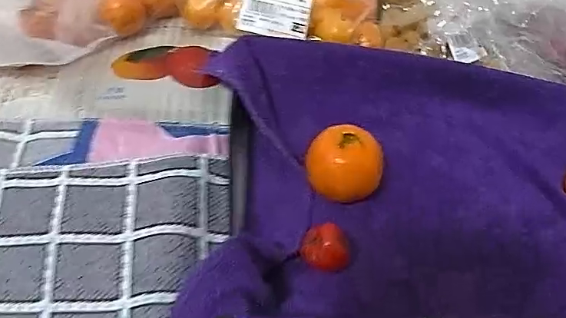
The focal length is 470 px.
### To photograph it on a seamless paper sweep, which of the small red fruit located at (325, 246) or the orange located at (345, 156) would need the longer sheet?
the orange

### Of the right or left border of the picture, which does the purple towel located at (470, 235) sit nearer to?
right

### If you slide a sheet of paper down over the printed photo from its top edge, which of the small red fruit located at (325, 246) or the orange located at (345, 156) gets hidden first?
the orange

